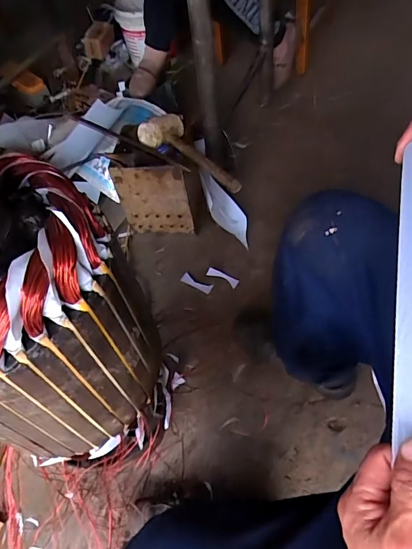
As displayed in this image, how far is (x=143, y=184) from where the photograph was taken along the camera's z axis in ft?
3.379

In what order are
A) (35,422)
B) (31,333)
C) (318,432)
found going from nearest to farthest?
(31,333) < (35,422) < (318,432)

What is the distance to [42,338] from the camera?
330 mm

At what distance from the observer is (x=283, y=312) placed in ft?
1.993

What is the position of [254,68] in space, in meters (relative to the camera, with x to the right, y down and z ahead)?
(0.150, -0.636, 1.276)

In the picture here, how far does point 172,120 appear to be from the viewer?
100.0 centimetres

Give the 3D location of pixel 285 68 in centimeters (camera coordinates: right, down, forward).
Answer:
(25.5, -66.2, 133.2)

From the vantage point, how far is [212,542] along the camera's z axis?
31.0 cm

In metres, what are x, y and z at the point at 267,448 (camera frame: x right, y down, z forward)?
(0.120, 0.339, 0.805)

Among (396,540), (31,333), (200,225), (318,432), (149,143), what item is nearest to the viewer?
(396,540)

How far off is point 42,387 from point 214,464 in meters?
0.552

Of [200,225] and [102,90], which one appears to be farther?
[102,90]

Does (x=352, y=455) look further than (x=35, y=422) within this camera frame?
Yes

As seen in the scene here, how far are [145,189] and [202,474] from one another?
2.175 ft

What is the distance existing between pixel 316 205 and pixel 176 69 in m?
1.414

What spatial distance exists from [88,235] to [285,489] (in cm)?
65.2

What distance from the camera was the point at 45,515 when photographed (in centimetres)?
79.1

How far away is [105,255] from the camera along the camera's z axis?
0.383 m

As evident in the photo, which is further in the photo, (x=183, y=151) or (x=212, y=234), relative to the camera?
(x=212, y=234)

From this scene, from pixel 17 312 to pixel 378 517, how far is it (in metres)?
0.281

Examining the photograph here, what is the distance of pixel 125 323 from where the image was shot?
1.376 feet

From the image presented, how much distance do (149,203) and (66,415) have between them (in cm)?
74.5

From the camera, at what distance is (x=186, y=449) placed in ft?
2.728
